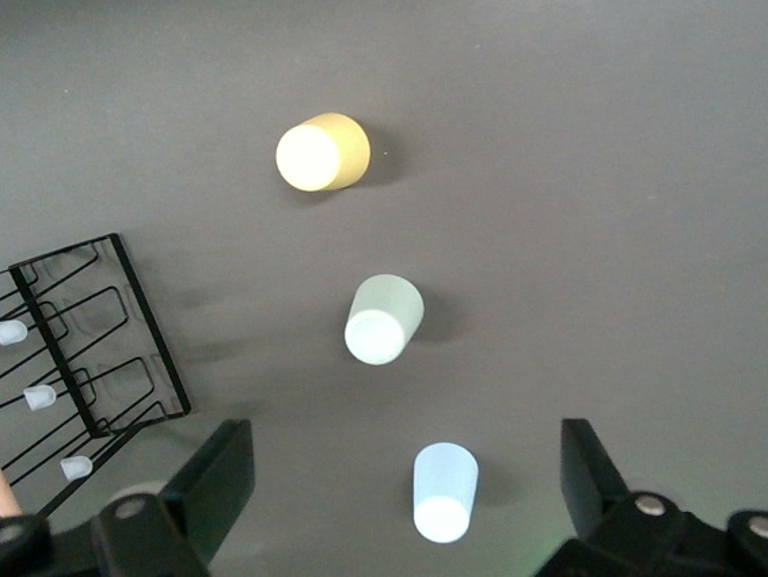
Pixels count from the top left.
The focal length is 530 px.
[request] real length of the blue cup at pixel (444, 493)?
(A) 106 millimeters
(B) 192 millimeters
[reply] A
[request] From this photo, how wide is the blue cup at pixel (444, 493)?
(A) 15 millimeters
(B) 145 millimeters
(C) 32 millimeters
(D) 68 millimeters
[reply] D
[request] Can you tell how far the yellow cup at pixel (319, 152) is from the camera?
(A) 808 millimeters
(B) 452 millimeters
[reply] B
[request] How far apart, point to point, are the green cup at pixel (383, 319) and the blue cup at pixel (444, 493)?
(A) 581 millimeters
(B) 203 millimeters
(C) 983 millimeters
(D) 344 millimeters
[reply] B
